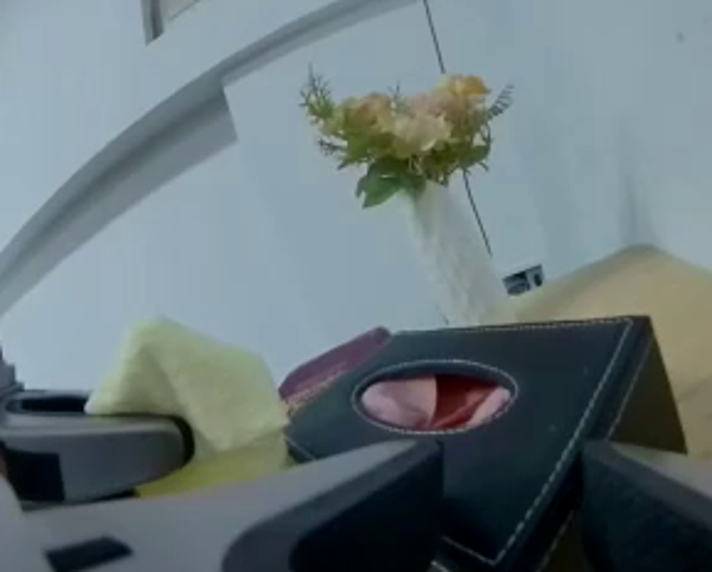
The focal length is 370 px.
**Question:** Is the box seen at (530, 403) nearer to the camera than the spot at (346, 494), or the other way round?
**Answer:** The spot at (346, 494).

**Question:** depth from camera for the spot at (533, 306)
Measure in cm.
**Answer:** ~43.4 cm.

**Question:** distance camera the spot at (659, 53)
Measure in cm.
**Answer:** ~21.9 cm.

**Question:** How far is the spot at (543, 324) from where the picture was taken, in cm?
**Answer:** ~16.9 cm.

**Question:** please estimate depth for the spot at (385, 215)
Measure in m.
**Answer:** ~0.974 m.

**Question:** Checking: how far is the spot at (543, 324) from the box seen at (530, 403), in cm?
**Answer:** ~5.8 cm.

